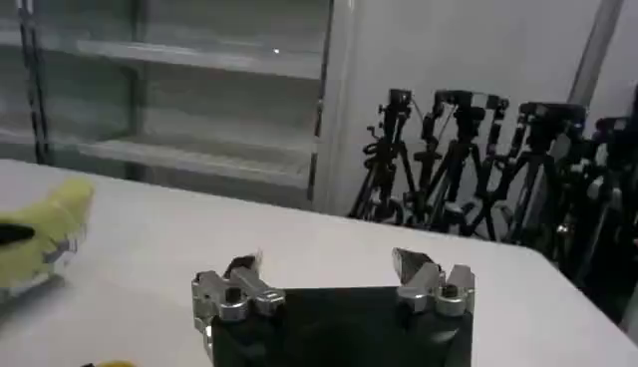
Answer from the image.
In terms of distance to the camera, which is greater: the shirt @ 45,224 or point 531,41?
Point 531,41
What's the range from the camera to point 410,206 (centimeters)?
124.2 cm
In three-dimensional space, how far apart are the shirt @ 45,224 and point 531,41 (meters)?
1.772 m
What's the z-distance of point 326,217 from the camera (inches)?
25.5 in
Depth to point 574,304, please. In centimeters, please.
45.6 cm
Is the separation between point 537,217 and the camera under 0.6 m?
No
